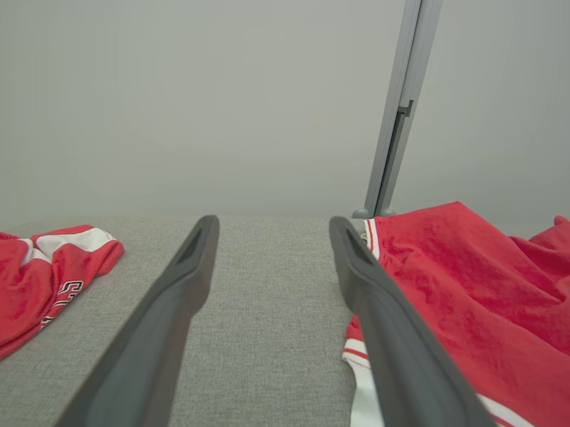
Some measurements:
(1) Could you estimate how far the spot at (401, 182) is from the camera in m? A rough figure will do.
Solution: 0.70
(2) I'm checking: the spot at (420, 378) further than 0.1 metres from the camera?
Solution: no
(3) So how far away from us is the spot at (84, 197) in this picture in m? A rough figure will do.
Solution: 0.69
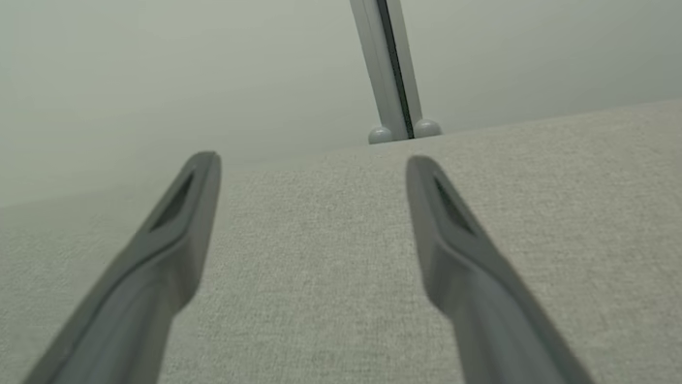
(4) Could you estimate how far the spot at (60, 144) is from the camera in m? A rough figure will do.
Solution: 0.85
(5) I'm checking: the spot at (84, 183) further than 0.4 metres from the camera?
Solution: yes
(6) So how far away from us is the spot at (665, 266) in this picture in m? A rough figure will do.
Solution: 0.24
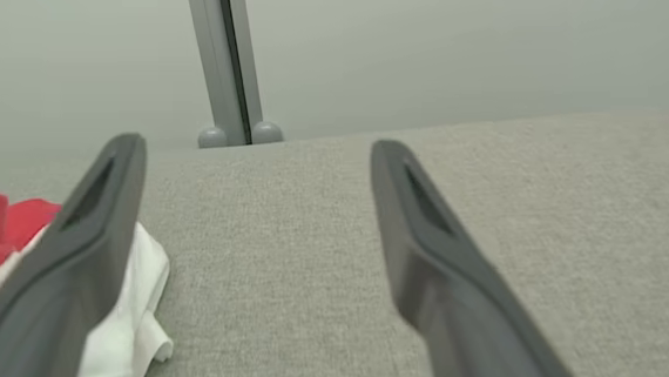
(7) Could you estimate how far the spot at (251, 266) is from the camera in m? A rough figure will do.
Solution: 0.30
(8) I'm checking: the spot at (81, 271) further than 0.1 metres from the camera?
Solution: no
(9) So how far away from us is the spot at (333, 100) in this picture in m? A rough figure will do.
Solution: 0.71
